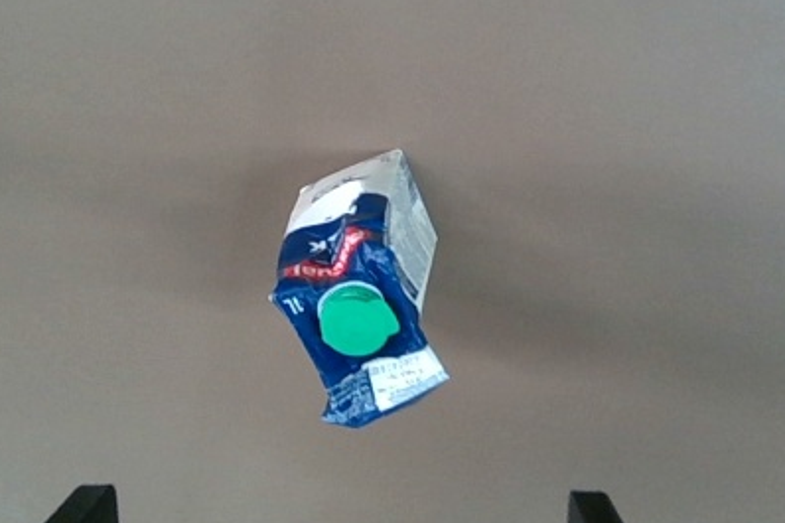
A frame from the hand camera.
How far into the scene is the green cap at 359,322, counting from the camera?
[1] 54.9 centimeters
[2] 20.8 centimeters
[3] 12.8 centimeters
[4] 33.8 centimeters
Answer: [4] 33.8 centimeters
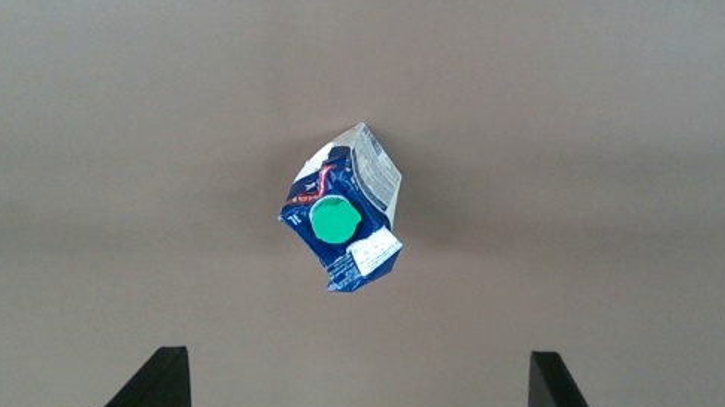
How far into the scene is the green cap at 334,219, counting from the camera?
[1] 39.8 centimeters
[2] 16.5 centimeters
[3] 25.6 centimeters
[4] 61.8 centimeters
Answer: [1] 39.8 centimeters
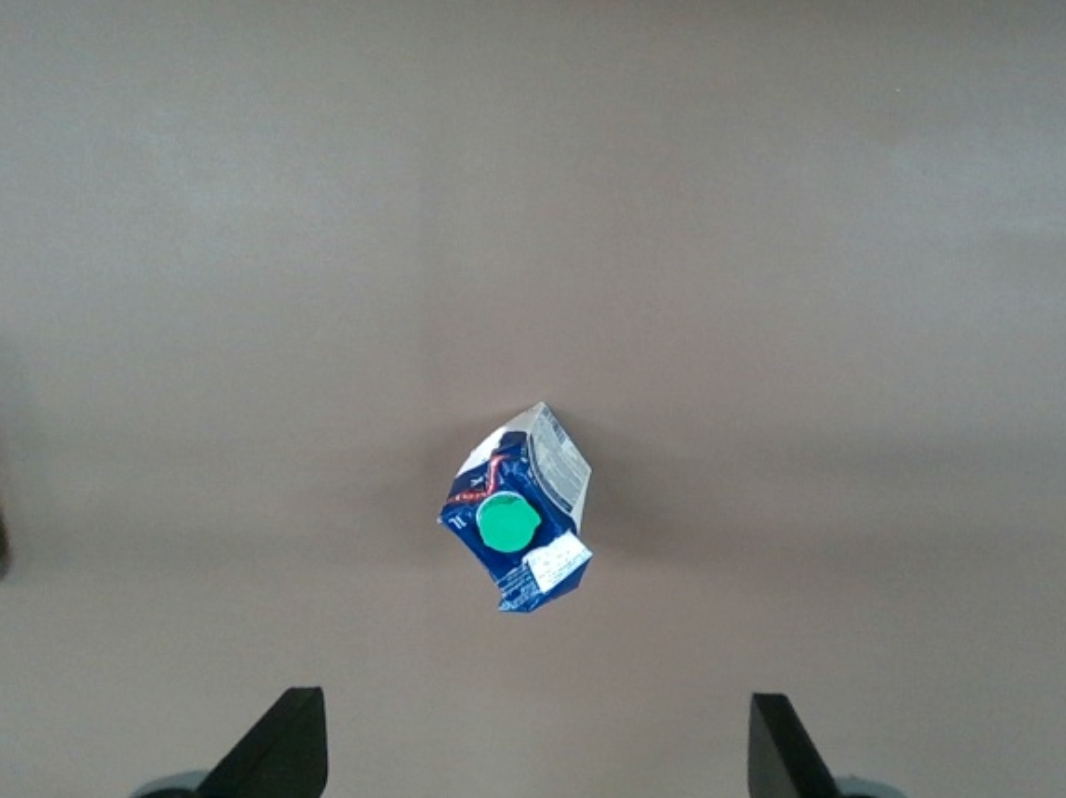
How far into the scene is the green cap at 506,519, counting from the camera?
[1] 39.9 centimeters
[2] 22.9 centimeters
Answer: [1] 39.9 centimeters
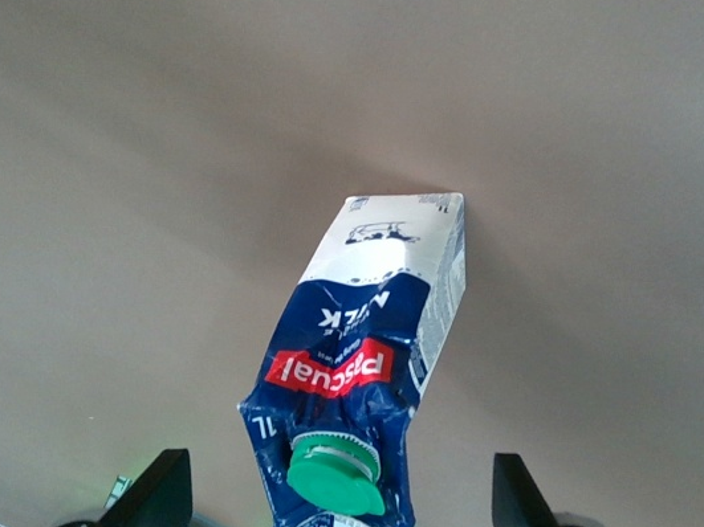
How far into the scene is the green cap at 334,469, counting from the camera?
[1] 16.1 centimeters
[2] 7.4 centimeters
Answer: [1] 16.1 centimeters
